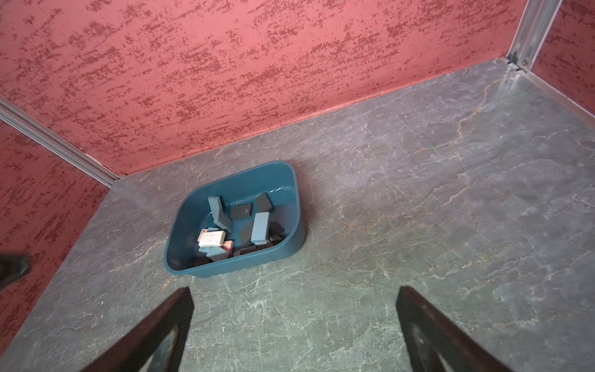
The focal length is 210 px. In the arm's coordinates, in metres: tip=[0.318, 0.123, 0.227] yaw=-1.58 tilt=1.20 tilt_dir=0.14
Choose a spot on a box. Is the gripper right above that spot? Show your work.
Box: at (241, 261)
Spot straight below the gripper: (360, 347)
Gap right in the picture: about -0.142 m
Gap up in the picture: about 0.093 m
Picture right, in the arm's axes = (cos(yaw), sin(yaw)) = (cos(-1.58), sin(-1.58)) = (-0.009, -1.000)
Picture up, in the arm's axes = (-sin(yaw), cos(yaw)) = (1.000, -0.009)
Move = gap right * picture right + gap up * picture up = -0.142 * (-0.009, -1.000) + 0.093 * (1.000, -0.009) = (0.094, 0.141) m
Goal = tip + move = (0.318, 0.123) + (0.094, 0.141) = (0.412, 0.264) m
Distance to move = sqrt(0.094^2 + 0.141^2) = 0.169 m
Lined up (within 0.02 m)? 0.169 >= 0.02, so no
